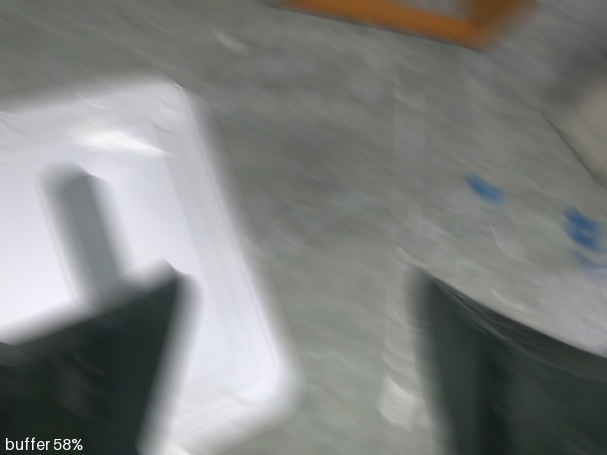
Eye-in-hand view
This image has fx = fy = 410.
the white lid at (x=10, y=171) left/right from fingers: 220 mm to the left.
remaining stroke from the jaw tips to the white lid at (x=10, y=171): 139 mm.
